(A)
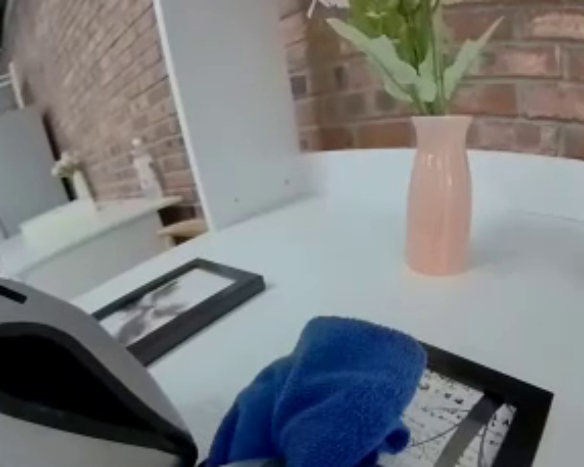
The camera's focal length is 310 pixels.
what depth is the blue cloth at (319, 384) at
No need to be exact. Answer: 100 mm.
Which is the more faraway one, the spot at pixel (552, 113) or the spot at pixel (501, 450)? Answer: The spot at pixel (552, 113).
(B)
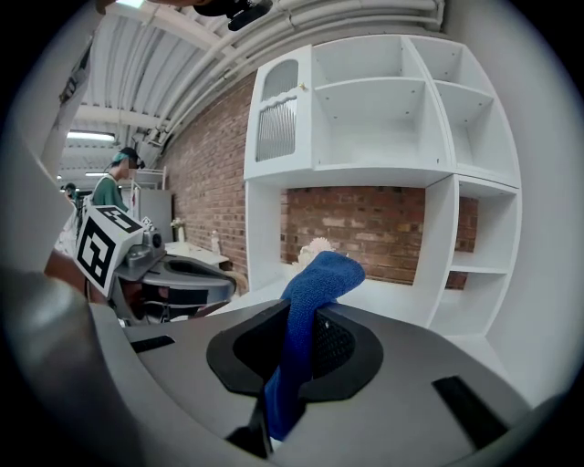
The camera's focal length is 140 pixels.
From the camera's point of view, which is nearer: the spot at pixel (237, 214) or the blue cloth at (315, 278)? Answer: The blue cloth at (315, 278).
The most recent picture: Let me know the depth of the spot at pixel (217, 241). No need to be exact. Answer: 1131 mm.
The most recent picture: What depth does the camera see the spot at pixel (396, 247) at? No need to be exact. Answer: 571 mm.
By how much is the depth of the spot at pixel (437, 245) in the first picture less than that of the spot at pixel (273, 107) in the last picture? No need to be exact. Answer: 175 mm.
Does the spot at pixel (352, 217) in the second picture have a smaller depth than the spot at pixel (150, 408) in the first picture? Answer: No.
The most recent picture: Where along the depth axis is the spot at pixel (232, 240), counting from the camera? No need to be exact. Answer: 1080 mm.
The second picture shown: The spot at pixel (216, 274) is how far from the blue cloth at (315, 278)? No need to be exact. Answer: 134 mm.
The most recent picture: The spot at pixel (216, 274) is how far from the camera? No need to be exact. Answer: 158 mm.
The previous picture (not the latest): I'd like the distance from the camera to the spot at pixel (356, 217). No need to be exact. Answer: 443 mm.
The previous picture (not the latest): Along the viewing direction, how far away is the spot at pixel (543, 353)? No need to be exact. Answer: 145 mm.
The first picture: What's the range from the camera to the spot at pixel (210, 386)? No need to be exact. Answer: 170 mm.
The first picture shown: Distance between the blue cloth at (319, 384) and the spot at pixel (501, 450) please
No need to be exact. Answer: 82 mm.
